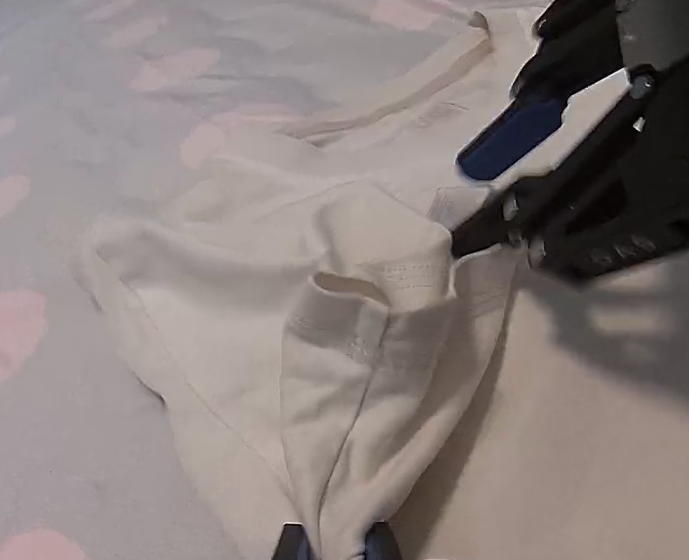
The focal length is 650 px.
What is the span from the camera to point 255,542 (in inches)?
6.75

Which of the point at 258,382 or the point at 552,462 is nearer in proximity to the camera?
the point at 552,462

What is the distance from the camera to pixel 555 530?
0.166m

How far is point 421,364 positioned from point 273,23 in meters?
0.392

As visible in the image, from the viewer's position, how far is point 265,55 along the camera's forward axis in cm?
44.2

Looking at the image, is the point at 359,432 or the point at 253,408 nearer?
the point at 359,432

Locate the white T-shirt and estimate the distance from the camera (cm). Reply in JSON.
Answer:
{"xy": [338, 326], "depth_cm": 18.2}

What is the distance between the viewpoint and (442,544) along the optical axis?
0.172 meters

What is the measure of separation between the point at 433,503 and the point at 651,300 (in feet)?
0.352

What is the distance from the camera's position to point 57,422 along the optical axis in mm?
241

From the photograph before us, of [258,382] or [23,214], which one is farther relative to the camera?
[23,214]

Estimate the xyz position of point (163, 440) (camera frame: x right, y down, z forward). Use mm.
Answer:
(-65, 56, 222)

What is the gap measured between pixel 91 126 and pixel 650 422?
406mm

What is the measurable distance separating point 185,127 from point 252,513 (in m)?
0.278

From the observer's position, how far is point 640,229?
15.1cm

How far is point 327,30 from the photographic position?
0.450 metres

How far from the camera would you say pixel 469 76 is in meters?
0.354

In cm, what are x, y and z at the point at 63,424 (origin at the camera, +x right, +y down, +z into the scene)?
(-11.4, 5.5, 24.0)
